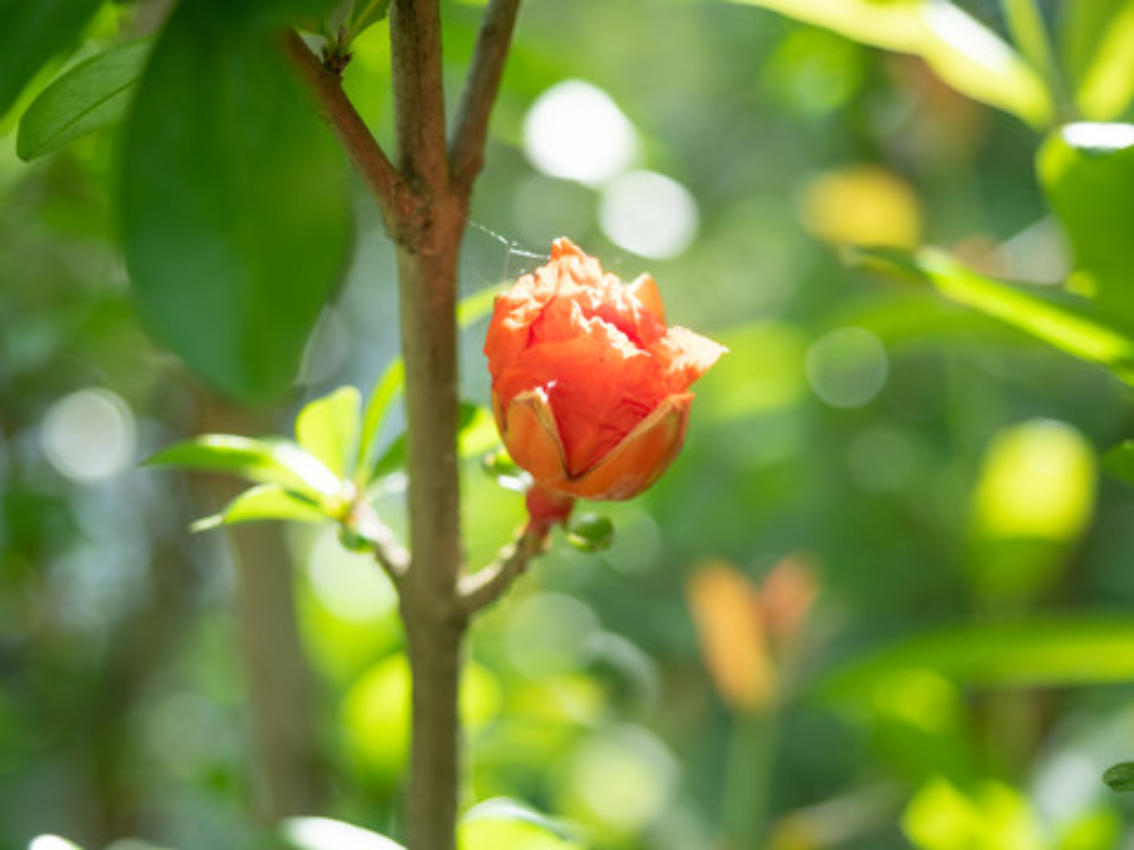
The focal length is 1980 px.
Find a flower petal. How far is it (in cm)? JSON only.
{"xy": [636, 454], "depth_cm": 28.0}
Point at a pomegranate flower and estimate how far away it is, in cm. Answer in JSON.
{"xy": [591, 376], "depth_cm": 28.4}
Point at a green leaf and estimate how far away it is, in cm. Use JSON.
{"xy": [256, 463], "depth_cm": 31.9}
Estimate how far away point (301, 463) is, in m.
0.33
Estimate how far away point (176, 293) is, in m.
0.22
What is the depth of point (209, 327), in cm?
22.0
